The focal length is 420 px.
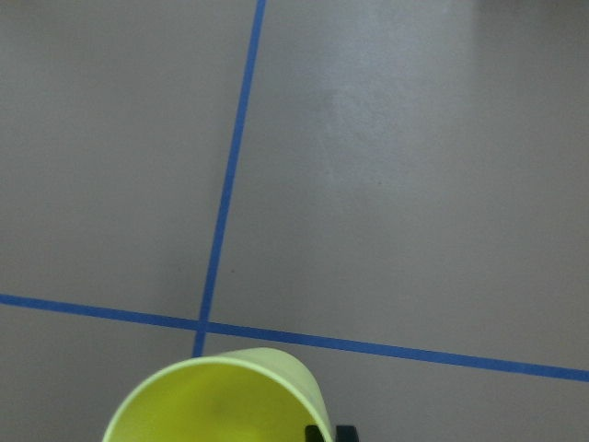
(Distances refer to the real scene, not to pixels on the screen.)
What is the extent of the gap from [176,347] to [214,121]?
9.30 inches

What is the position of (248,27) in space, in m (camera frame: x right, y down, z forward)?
(-0.051, -0.214, 0.473)

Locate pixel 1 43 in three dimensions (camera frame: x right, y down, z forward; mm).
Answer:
(-335, -201, 482)

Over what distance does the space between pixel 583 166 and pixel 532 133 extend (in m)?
0.06

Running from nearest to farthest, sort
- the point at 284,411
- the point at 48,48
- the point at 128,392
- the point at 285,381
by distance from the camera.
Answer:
the point at 285,381 < the point at 284,411 < the point at 128,392 < the point at 48,48

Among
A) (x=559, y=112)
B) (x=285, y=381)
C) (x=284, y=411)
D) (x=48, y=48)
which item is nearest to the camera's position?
(x=285, y=381)

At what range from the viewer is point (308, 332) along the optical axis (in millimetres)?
412

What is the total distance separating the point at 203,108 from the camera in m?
0.46

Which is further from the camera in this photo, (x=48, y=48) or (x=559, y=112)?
(x=48, y=48)

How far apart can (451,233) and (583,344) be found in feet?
0.52

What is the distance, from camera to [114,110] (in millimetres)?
462

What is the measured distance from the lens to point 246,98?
18.05 inches

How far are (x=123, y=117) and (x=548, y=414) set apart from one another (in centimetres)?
51.6

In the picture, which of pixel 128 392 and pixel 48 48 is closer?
pixel 128 392

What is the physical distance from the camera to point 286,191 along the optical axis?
438 millimetres

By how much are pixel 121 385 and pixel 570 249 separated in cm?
45.7

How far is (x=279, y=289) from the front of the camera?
0.42m

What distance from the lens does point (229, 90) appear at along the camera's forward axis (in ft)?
1.51

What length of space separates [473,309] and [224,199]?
27.0 centimetres

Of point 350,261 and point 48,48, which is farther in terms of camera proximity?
point 48,48

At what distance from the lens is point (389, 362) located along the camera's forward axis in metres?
0.41

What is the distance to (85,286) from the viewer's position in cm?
42.9

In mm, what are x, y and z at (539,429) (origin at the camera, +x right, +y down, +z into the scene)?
(226, 193, 389)
